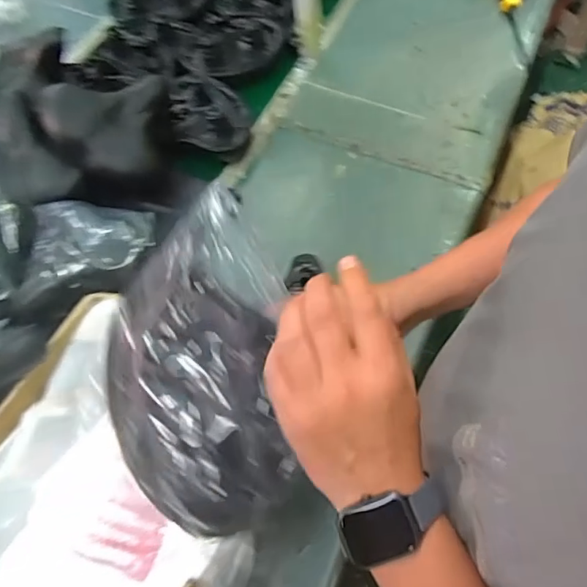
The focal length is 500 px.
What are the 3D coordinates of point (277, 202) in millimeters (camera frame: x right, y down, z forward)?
(-26, -198, 1083)

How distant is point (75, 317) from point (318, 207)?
52.8 cm

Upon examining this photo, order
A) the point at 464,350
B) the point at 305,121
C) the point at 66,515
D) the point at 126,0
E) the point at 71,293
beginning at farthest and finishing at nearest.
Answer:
1. the point at 126,0
2. the point at 305,121
3. the point at 71,293
4. the point at 66,515
5. the point at 464,350

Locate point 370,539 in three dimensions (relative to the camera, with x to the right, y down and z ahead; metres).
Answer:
(0.050, 0.152, 0.313)

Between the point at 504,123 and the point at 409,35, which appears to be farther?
the point at 409,35

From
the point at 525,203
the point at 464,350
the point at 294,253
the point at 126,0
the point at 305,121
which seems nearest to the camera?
the point at 464,350

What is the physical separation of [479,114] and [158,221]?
803mm

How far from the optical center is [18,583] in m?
0.677

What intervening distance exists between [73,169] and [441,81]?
0.879 meters

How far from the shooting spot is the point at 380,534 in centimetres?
31.3

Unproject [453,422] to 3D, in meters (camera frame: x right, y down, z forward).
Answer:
(0.115, 0.091, 0.344)

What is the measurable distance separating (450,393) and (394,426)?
77 millimetres

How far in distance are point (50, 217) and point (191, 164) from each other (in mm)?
293

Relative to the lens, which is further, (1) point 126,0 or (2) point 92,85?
(1) point 126,0

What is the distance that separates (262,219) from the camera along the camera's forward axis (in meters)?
1.050

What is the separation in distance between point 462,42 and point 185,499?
51.28 inches

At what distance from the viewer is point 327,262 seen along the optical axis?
3.160ft

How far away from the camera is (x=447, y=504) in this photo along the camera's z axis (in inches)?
13.51

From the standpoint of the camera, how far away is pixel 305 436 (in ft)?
1.051

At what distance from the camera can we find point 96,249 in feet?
2.999

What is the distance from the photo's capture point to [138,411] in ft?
1.648

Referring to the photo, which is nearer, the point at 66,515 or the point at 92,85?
the point at 66,515

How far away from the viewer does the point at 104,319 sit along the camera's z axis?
2.449 feet
